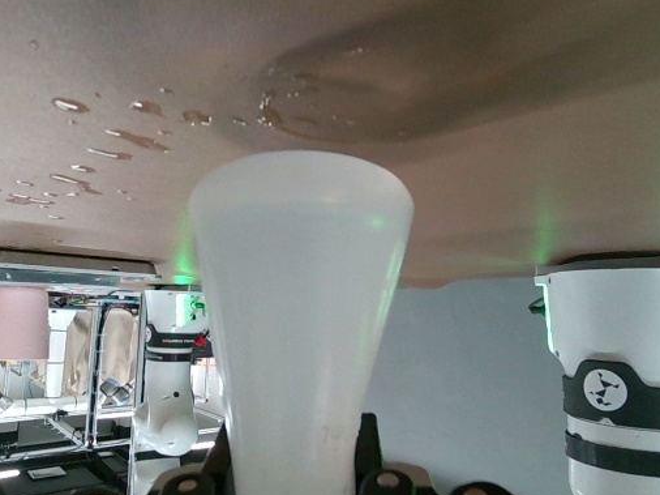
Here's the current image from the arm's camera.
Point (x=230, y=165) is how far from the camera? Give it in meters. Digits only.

0.131

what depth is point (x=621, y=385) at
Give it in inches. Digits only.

17.2

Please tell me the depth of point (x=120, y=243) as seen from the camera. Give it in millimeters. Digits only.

487

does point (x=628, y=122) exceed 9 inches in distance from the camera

no

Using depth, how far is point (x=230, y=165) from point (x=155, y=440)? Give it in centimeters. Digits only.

119.7

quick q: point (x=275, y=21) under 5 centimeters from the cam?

no

